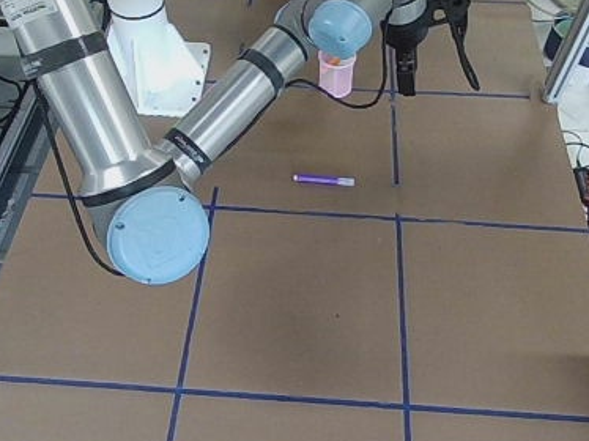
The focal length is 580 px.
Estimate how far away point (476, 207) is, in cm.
125.8
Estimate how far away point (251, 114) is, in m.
0.853
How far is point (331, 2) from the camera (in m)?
0.750
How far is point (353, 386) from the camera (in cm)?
102.9
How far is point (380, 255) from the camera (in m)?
1.185
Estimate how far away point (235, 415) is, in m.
1.000
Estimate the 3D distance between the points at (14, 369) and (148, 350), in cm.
23.9
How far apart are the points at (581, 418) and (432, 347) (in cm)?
27.1
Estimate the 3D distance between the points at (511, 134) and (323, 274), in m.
0.602
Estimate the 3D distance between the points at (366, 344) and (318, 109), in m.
0.623
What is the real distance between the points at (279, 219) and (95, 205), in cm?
61.8
